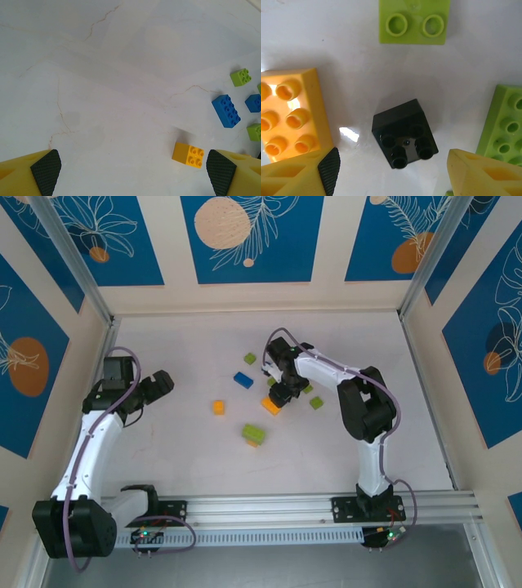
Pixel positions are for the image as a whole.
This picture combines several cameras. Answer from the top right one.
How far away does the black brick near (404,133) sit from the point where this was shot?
Around 92 mm.
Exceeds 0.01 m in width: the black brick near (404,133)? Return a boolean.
true
